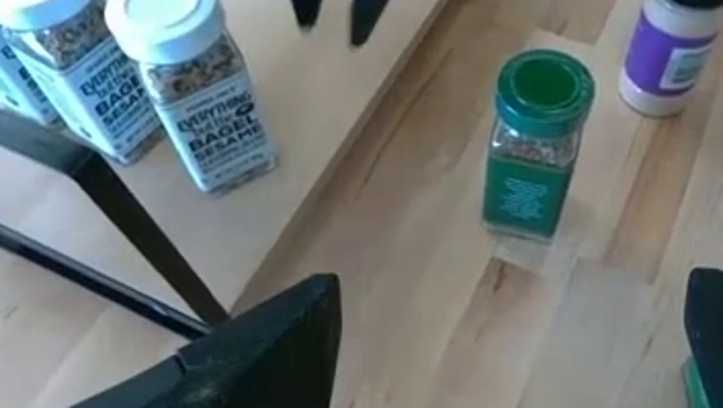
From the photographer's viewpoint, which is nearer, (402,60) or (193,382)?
(193,382)

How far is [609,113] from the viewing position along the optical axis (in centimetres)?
41.1

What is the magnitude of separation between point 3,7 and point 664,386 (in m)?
0.345

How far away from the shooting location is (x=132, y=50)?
0.881ft

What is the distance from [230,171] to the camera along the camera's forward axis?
333 mm

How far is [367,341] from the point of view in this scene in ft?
1.147

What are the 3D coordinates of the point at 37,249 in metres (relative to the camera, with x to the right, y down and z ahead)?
(-0.160, 0.022, 0.353)

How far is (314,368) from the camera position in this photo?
9.4 cm

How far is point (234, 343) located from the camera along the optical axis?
8.0 centimetres

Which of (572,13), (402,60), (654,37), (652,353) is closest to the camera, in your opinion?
(652,353)

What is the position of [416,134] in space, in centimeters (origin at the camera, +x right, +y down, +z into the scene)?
(3.6, -4.4, 41.8)

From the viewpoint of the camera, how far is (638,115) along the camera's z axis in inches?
16.04

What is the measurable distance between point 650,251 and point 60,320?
1.064 ft

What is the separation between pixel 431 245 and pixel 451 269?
1.9cm

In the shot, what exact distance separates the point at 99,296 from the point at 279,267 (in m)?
0.098

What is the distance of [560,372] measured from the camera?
1.077 ft

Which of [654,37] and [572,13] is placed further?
[572,13]

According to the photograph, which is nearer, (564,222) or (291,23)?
(564,222)

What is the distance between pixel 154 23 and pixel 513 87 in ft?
0.496

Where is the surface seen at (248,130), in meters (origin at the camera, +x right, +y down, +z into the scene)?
(-0.051, -0.035, 0.319)

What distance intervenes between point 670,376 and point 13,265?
363mm

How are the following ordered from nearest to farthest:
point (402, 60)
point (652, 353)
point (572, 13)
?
point (652, 353) < point (402, 60) < point (572, 13)

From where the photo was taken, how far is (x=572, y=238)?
0.367 m
